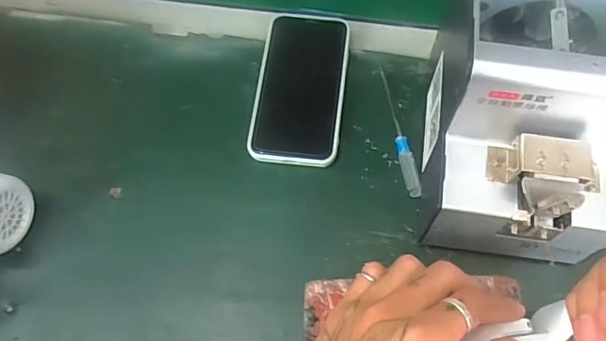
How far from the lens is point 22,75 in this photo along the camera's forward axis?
448mm

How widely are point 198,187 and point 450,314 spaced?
0.765ft

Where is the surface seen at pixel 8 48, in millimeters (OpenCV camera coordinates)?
(-252, -104, 451)

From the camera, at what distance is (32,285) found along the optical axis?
37.3 centimetres

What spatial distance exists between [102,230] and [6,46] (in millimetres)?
191

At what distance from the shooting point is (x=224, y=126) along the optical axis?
1.393 feet

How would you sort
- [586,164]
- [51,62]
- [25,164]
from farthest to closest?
[51,62] → [25,164] → [586,164]

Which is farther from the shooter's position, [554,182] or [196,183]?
[196,183]

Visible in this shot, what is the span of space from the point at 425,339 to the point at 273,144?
219 mm

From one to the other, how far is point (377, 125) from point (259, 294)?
0.174 meters

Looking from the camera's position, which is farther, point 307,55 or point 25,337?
point 307,55

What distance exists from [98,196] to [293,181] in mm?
155

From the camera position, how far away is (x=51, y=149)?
1.389 feet

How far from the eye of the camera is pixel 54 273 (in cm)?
38.0

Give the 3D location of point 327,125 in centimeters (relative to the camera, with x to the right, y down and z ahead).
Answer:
(2.2, -3.7, 41.2)

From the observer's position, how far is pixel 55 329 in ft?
1.197

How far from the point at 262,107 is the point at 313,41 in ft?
0.255

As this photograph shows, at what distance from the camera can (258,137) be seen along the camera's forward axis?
0.413 meters

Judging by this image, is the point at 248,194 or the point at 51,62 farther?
the point at 51,62

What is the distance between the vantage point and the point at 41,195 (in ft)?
1.299

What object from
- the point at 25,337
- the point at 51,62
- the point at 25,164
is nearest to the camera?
the point at 25,337

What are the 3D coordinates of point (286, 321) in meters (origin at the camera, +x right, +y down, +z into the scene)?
(-0.012, 0.110, 0.352)

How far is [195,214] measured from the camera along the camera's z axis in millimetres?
399
